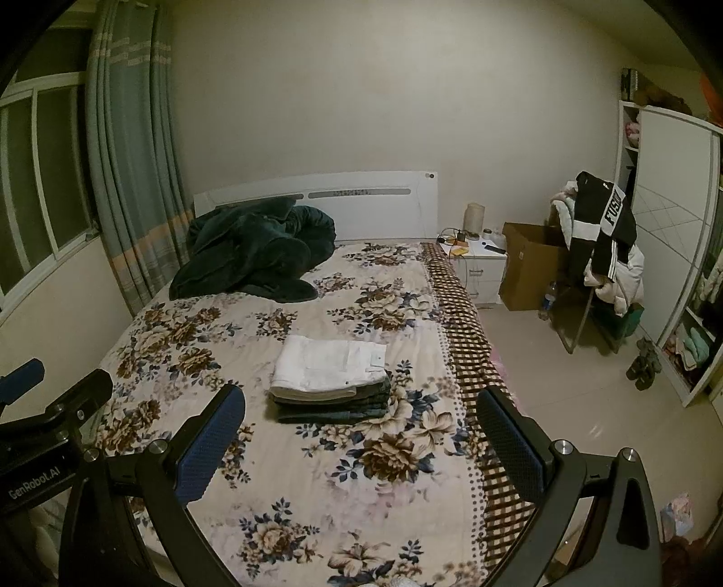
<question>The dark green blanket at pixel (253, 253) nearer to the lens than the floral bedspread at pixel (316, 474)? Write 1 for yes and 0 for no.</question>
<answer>0</answer>
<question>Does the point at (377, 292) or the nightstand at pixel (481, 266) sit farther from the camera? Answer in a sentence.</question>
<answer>In this photo, of the point at (377, 292) and the nightstand at pixel (481, 266), the more distant one is the nightstand at pixel (481, 266).</answer>
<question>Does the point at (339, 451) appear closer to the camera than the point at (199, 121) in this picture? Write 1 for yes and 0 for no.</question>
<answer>1</answer>
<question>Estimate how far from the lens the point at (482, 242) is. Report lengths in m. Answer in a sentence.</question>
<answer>The distance from the camera to the point at (482, 242) is 1.88 metres.</answer>
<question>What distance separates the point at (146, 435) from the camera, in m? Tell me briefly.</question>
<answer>The depth of the point at (146, 435) is 0.66 metres.</answer>
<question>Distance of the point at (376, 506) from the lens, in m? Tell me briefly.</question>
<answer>The point at (376, 506) is at a depth of 0.55 metres.</answer>
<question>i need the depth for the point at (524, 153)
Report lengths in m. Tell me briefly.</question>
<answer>The point at (524, 153) is at a depth of 1.59 metres.</answer>
